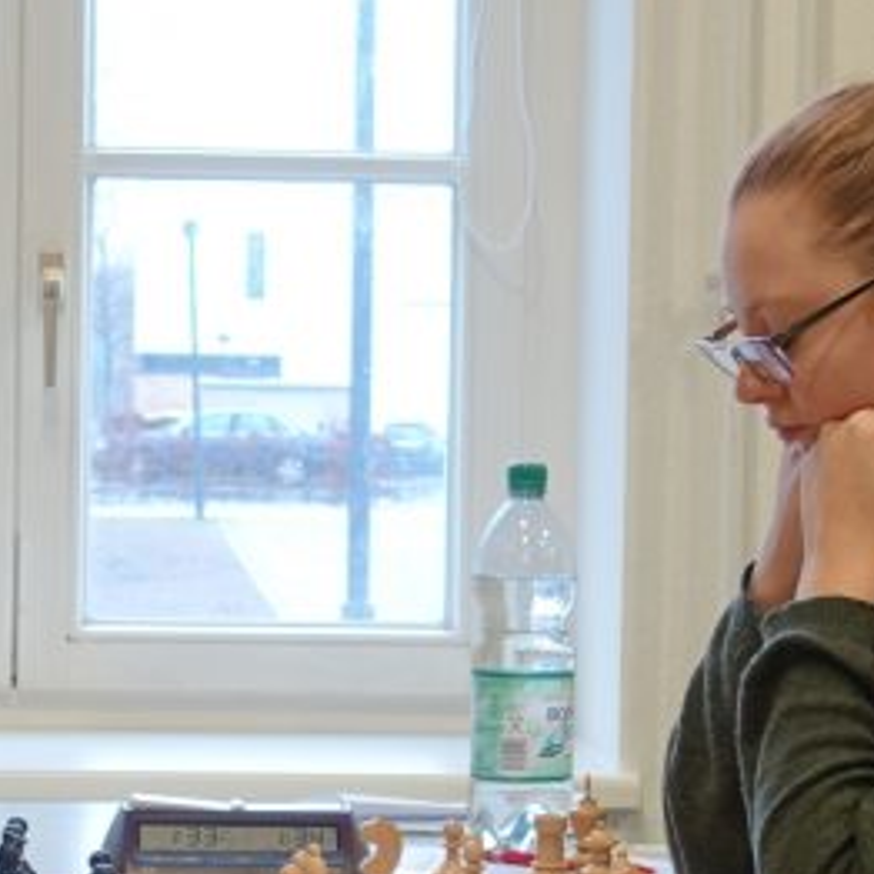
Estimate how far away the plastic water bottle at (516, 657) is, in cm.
216.6
